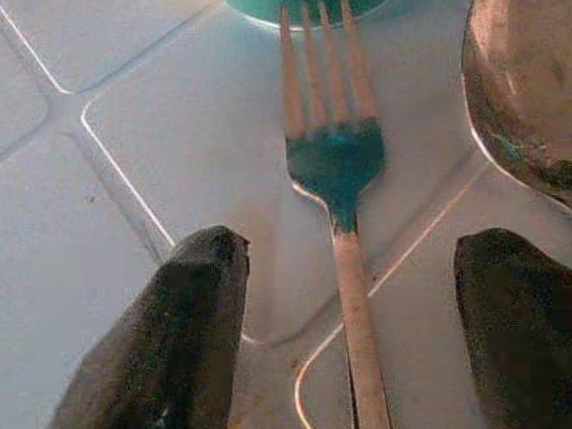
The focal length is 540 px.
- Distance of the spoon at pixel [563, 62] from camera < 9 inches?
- yes
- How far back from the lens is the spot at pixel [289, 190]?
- about 4.8 inches
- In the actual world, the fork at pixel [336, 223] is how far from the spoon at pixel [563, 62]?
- about 2.2 inches
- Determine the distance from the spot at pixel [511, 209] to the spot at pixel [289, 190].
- about 1.9 inches
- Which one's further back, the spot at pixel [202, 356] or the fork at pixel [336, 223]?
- the fork at pixel [336, 223]
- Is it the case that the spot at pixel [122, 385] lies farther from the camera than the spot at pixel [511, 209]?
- no
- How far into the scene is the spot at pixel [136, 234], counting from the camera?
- about 4.9 inches
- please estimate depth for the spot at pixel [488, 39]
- about 4.5 inches
